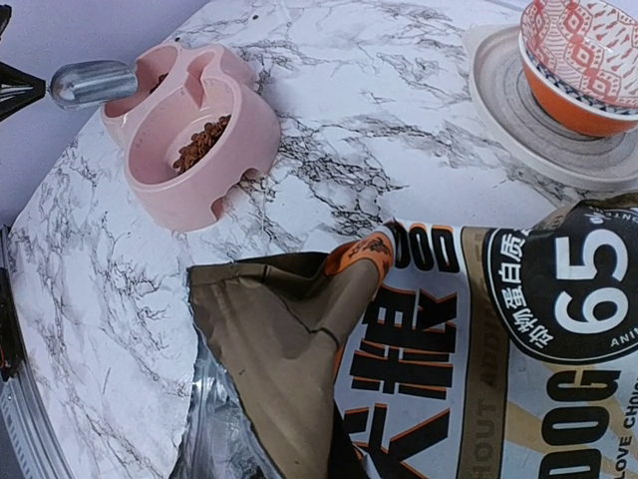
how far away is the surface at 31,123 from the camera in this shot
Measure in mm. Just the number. 430
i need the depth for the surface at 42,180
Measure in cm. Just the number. 48.0
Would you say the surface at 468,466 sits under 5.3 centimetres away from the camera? no
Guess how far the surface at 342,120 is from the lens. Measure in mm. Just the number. 294
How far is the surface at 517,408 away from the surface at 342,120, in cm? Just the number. 25.8
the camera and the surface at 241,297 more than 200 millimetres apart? no
